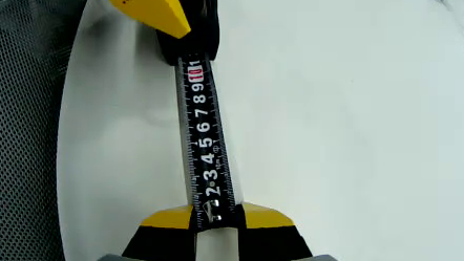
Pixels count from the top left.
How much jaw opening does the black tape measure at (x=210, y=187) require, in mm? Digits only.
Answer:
24
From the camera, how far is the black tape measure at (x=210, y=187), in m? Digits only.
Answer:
0.120
